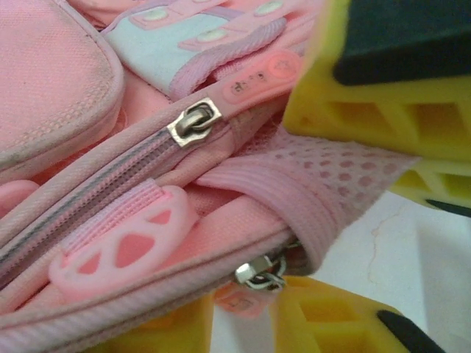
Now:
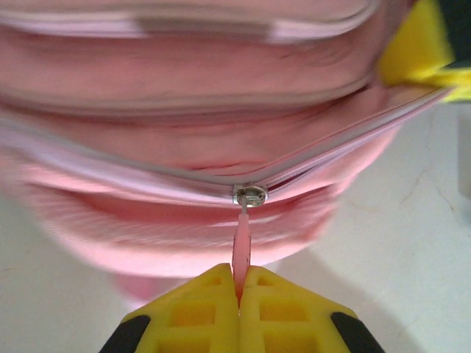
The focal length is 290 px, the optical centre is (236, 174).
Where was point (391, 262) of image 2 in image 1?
out of view
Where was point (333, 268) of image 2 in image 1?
out of view
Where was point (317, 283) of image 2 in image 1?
out of view
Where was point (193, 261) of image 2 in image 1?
out of view
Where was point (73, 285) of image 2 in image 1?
out of view
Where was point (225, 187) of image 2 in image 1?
out of view
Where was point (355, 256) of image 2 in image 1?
out of view
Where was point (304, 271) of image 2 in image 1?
out of view
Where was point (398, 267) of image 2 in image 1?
out of view
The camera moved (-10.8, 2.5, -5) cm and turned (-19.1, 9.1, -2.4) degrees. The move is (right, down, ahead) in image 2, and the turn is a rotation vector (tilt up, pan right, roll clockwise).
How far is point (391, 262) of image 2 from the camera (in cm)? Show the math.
Match in image 1: out of view, so can't triangulate
Depth ~ 20.4 cm
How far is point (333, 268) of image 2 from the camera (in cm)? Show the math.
Match in image 1: out of view, so can't triangulate
Depth ~ 19.6 cm
